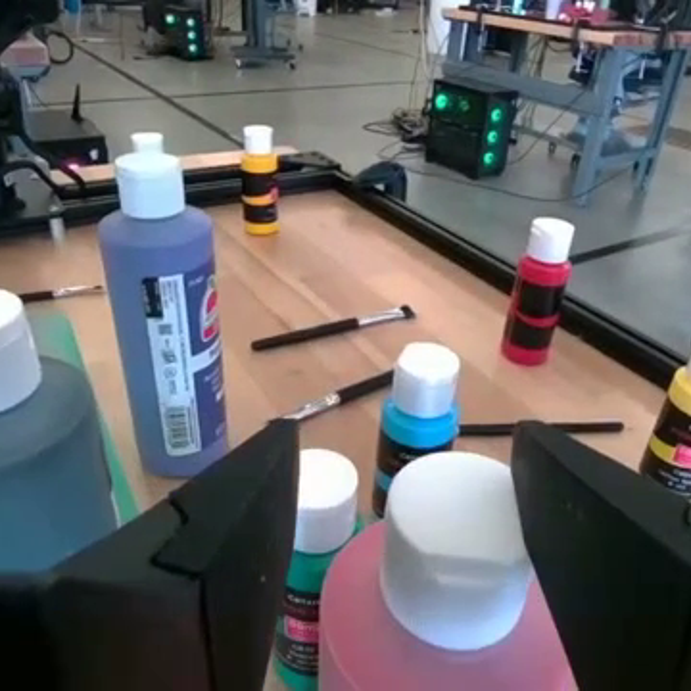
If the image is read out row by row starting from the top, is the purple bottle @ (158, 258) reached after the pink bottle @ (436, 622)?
no

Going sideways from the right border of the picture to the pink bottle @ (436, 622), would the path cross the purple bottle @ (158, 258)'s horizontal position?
no

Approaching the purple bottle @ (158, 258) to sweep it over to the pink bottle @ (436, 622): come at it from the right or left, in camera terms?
left

